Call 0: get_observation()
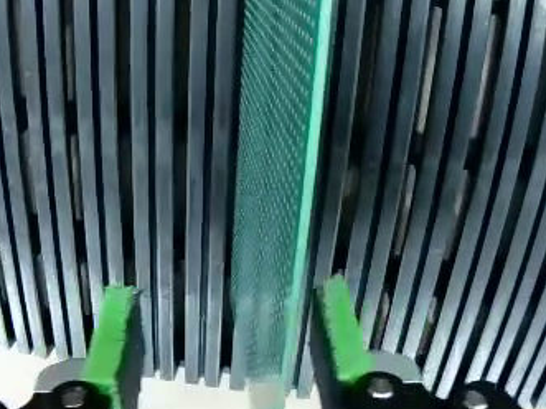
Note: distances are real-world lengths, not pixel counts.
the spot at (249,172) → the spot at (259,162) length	1cm
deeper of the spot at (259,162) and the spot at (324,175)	the spot at (324,175)
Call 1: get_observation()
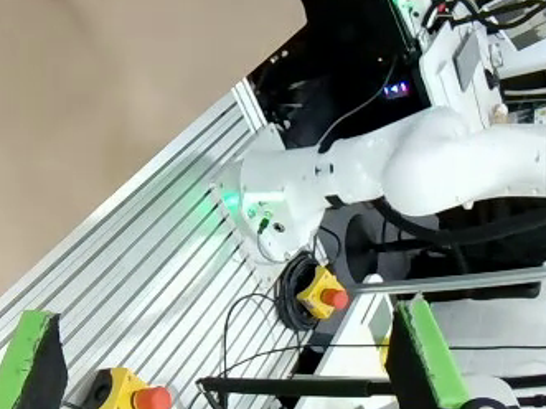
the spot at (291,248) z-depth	111cm
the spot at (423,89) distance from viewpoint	204cm
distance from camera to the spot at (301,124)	235cm
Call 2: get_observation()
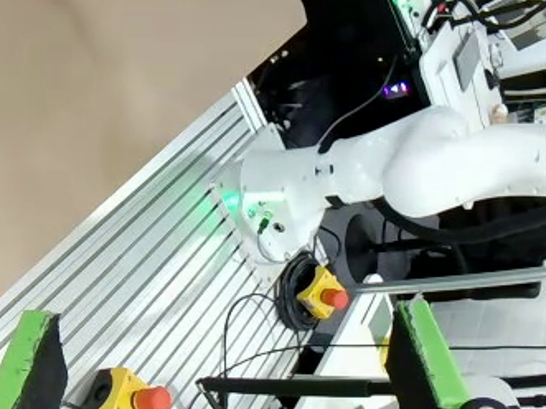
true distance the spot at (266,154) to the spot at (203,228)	18cm
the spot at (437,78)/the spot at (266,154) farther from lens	the spot at (437,78)
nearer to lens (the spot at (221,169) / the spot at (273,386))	the spot at (273,386)
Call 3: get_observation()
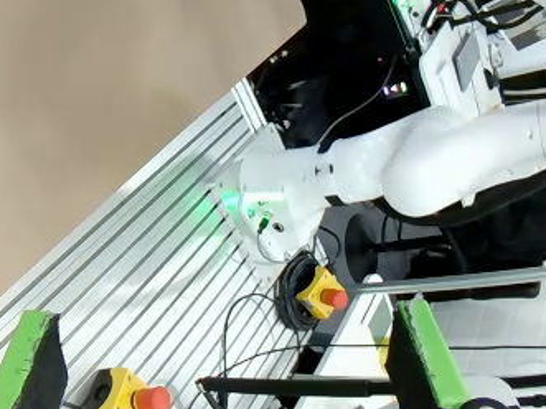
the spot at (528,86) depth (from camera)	510cm
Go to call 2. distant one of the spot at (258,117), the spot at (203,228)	the spot at (258,117)
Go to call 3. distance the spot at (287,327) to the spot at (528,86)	474cm
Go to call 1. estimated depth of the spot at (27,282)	71cm
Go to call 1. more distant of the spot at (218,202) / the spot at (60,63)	the spot at (218,202)
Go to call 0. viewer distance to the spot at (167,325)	19cm
